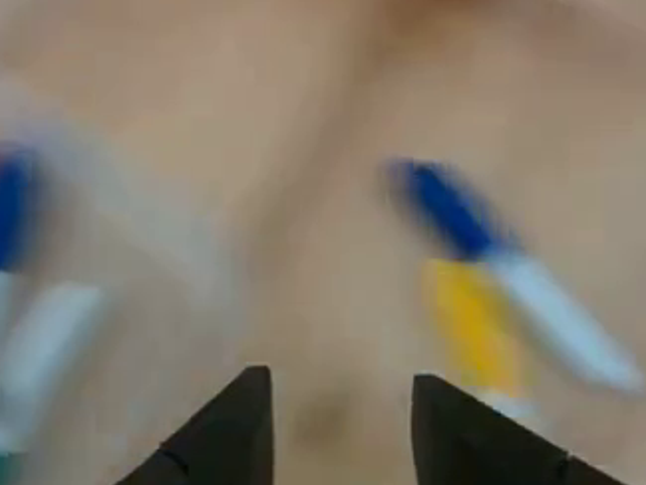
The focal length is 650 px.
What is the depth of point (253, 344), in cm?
18.4
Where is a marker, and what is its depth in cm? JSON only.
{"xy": [482, 241], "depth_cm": 18.8}
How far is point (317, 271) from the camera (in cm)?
18.7
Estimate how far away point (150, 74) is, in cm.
19.1
